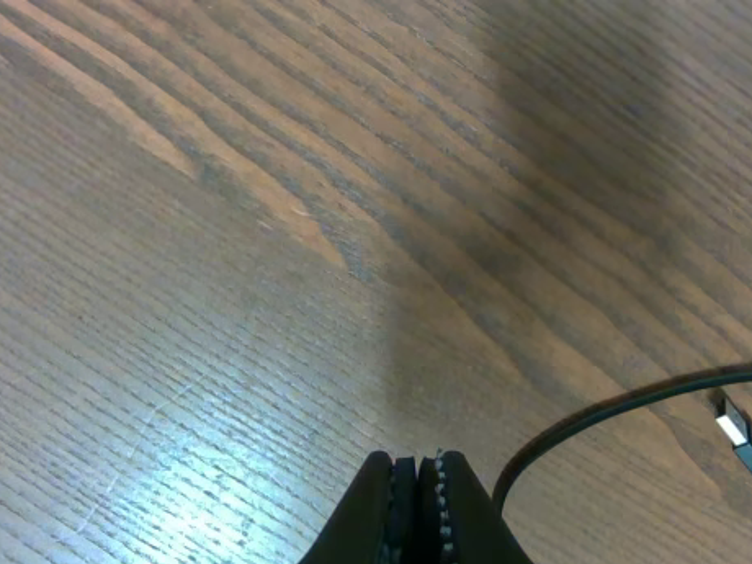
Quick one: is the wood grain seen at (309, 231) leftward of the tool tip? yes
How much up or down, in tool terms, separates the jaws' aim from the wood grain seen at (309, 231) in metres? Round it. up: 0.01 meters
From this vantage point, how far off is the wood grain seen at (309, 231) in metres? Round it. 0.18 meters
